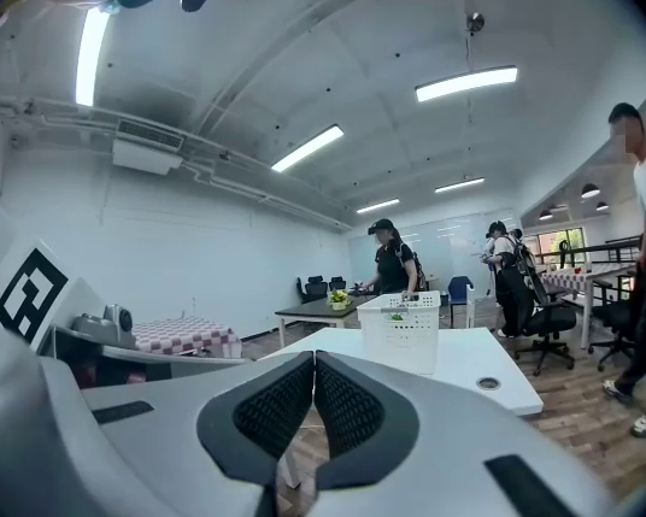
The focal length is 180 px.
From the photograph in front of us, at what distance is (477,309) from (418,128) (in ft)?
12.811

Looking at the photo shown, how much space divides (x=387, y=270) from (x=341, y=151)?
10.001 feet

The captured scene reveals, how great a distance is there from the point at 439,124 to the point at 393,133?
0.935m

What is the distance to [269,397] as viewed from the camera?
0.077 m

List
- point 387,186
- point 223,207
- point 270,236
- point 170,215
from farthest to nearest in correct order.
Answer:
point 387,186 > point 270,236 > point 223,207 > point 170,215

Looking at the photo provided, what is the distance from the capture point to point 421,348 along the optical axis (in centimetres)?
41.4

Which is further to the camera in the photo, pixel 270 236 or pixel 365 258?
pixel 365 258

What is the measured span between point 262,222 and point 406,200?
4425mm

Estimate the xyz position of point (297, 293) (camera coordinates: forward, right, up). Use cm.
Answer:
(424.5, -61.6, -83.7)

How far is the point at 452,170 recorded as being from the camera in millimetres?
4229

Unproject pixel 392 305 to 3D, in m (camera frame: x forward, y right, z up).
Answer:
(0.781, 0.314, -0.213)

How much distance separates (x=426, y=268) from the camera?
4907 mm

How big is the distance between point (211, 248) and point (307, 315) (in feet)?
7.281

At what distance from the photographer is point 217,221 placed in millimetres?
2927

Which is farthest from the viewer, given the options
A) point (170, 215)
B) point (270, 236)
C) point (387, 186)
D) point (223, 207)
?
point (387, 186)

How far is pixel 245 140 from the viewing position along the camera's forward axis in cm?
270.2

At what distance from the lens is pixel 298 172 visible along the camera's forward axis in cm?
412.8

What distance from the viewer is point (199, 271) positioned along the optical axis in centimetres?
257.5

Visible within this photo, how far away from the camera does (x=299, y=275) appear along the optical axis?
440.5 cm

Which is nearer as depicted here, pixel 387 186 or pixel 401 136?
pixel 401 136

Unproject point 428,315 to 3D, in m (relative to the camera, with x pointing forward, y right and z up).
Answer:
(0.412, 0.267, -0.143)

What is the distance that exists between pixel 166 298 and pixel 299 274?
9.386 ft

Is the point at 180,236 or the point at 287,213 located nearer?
the point at 180,236
